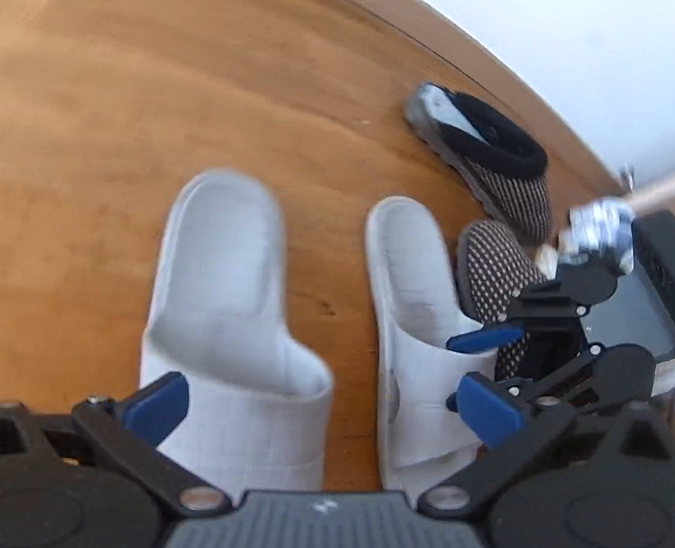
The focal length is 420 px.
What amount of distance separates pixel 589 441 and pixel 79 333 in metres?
0.240

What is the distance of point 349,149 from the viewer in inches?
15.25

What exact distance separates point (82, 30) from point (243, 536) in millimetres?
368

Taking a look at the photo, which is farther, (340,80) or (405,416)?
(340,80)

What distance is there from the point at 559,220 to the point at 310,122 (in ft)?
1.475

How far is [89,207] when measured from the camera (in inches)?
9.07

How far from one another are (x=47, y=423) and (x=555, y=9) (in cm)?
67.1

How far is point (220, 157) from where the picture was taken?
0.301 meters

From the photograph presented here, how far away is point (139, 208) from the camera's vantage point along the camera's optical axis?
251 millimetres

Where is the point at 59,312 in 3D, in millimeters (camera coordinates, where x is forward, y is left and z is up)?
(202, 157, -21)

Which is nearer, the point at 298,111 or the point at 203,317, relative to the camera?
the point at 203,317

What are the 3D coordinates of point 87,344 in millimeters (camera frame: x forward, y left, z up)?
(207, 141, -39)

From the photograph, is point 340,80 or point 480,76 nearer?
point 340,80

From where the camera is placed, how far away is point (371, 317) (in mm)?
337

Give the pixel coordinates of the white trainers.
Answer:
(598, 227)

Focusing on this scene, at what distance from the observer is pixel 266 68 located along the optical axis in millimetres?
360

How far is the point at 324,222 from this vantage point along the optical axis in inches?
13.40

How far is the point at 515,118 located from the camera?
64.2 centimetres

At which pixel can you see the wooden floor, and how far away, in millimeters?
(42,131), 221 millimeters
